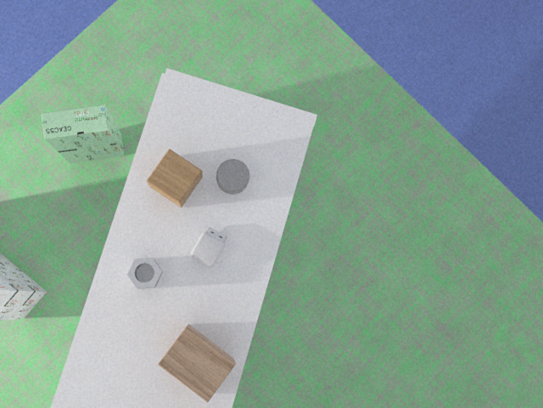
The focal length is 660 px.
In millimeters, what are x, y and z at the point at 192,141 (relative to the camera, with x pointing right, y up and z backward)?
(-90, 71, -751)

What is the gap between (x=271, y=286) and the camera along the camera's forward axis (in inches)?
42.28

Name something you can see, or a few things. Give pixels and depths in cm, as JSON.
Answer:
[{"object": "box", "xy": [83, 133], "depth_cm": 91.3}, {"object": "cylinder", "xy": [232, 176], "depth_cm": 72.7}, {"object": "plug", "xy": [209, 247], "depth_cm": 72.5}, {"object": "block", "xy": [198, 363], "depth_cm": 65.2}]

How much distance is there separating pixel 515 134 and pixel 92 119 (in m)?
1.58

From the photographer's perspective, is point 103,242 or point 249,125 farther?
point 103,242

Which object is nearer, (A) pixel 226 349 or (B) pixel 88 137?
(A) pixel 226 349

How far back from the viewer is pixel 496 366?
108.8cm

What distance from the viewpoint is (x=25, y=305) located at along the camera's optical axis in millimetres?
981

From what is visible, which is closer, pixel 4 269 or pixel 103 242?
pixel 4 269

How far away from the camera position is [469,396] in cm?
107.7

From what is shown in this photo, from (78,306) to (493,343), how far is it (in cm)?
67.8

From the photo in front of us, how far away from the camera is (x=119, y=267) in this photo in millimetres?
724

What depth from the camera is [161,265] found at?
72.8 centimetres

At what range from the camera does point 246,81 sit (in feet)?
3.67

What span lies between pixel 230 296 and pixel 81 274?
411 mm

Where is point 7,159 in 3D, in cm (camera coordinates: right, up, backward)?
(-42.7, 7.2, -106.6)

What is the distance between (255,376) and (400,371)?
0.23 m

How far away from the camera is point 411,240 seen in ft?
3.63
